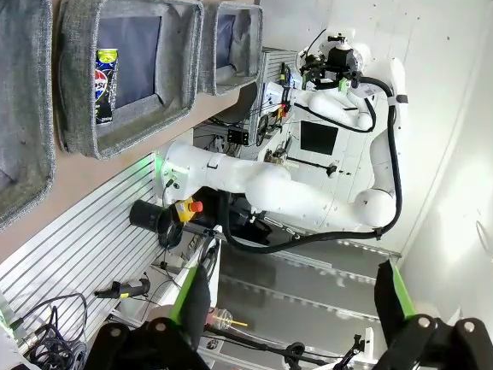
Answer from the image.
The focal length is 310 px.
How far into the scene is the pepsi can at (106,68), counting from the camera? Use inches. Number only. 13.8
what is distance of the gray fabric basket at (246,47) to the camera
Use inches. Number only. 32.8
